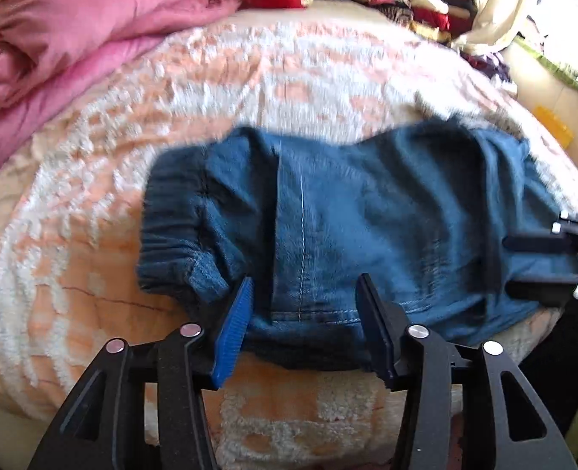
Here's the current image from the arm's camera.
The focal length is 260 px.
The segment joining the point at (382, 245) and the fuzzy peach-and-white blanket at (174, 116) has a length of 24.4 cm.
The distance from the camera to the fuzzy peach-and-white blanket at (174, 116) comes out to 24.6 cm.
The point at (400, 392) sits 14.0 cm from the camera.
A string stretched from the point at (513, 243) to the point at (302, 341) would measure 16.3 cm.
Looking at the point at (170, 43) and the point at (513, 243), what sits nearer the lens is the point at (513, 243).
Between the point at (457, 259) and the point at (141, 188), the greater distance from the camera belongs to the point at (141, 188).
